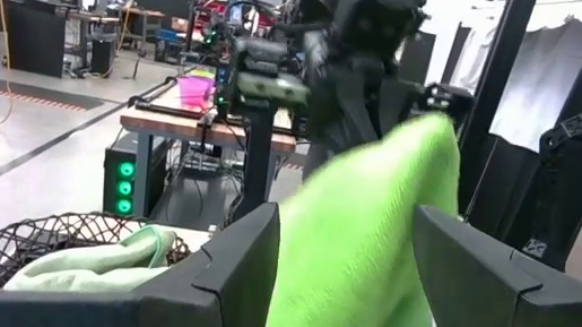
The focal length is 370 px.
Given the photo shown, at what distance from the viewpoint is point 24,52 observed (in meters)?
4.84

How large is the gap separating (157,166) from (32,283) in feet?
5.75

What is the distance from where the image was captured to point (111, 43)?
529.7 centimetres

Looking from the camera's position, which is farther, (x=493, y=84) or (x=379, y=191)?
(x=493, y=84)

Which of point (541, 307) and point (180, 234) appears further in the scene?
point (180, 234)

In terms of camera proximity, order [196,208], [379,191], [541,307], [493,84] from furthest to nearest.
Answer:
1. [196,208]
2. [493,84]
3. [379,191]
4. [541,307]

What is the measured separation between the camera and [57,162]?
115.50 inches

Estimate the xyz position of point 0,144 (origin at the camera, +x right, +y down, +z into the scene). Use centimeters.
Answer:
(-229.5, -15.4, 304.0)

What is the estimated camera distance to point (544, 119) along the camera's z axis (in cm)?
240.9

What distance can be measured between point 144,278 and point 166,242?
0.07 meters

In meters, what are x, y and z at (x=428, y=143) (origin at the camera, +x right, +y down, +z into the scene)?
(0.067, -0.010, 0.173)

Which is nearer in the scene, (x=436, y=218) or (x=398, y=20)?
(x=436, y=218)

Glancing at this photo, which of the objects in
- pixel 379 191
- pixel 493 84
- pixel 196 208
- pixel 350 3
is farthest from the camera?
pixel 196 208

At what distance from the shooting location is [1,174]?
8.661ft

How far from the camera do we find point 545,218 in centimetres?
71.7

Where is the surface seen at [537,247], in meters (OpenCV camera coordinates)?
(0.516, 0.175, 0.729)

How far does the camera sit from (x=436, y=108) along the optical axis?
288 mm

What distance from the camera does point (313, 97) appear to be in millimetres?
254

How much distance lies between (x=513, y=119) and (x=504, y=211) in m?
0.77

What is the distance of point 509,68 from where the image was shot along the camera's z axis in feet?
1.85

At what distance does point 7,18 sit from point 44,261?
5581 millimetres

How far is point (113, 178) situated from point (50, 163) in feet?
3.55

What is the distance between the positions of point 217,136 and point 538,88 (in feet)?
7.86
